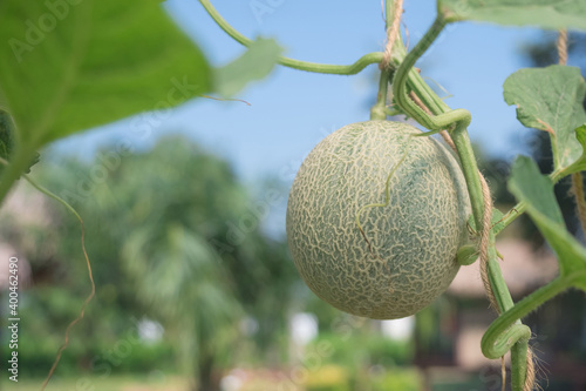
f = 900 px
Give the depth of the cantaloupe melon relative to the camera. ~0.659m
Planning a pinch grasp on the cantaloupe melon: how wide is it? ~0.145m
